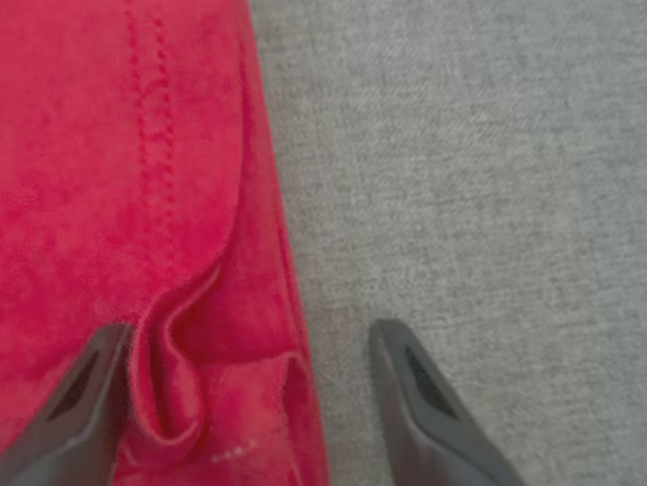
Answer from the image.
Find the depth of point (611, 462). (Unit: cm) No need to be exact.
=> 10
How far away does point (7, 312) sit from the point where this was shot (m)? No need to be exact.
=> 0.10
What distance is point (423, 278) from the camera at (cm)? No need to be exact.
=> 11
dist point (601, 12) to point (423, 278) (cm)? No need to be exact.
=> 7
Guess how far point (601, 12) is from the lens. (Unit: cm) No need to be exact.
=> 13
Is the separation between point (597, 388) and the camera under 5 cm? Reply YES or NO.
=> NO
